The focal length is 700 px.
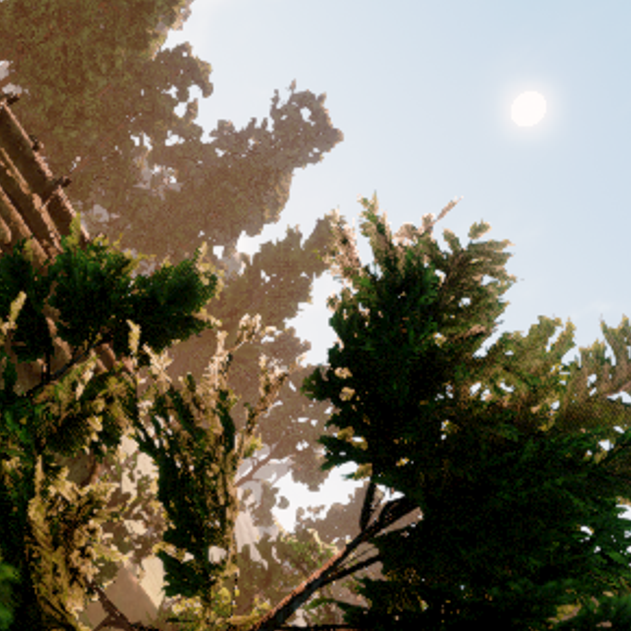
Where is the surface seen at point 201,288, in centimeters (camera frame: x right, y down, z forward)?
(-50, -11, 296)

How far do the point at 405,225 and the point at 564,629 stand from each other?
0.74 meters

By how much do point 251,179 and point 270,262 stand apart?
7.07 metres

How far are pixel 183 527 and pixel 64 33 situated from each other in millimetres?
45146

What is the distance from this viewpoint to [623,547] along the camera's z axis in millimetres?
995

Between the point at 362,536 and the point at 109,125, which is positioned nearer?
the point at 362,536

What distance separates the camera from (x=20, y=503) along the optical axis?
2.94 ft

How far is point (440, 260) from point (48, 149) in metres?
48.0

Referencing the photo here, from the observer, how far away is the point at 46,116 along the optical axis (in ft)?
127

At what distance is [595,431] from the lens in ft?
3.29

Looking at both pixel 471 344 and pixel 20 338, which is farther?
pixel 20 338

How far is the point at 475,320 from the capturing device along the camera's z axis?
1.07m

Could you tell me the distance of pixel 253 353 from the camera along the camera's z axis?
186 ft

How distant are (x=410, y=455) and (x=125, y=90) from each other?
50.3m

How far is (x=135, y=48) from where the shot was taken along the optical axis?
44.0 metres

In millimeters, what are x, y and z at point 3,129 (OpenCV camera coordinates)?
(-7539, -4436, 16417)

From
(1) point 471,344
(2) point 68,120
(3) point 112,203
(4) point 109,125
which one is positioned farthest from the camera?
(3) point 112,203

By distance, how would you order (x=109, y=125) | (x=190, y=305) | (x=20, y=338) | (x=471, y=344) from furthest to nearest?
(x=109, y=125) → (x=190, y=305) → (x=20, y=338) → (x=471, y=344)

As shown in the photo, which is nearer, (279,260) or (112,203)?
(112,203)

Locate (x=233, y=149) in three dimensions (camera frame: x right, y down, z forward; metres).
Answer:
(-7.20, -13.68, 60.07)

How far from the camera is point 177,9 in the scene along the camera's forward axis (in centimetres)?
4329

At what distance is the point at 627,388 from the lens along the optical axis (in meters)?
1.09

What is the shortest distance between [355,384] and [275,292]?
59.0 meters
